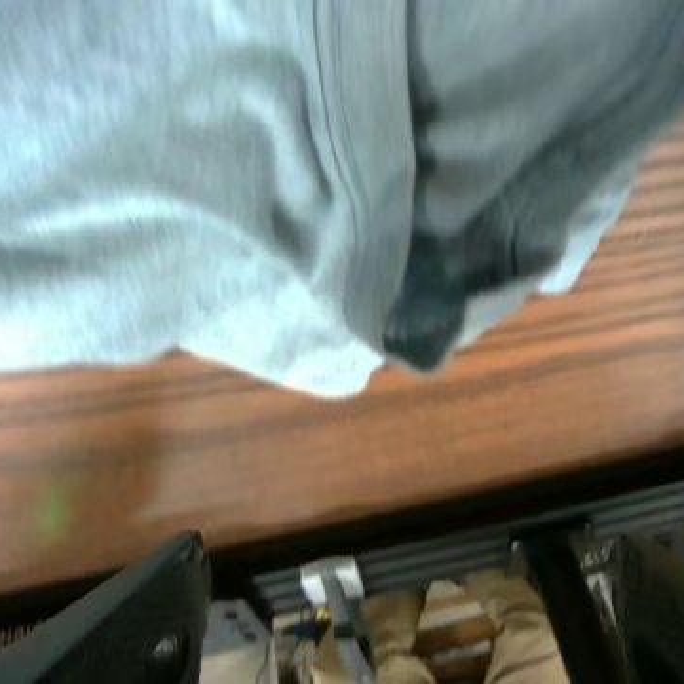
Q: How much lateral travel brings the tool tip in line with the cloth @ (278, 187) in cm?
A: left: 3.4 cm
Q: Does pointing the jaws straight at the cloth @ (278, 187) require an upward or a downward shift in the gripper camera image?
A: up
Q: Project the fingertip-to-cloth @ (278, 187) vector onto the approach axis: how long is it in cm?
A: 8.3 cm
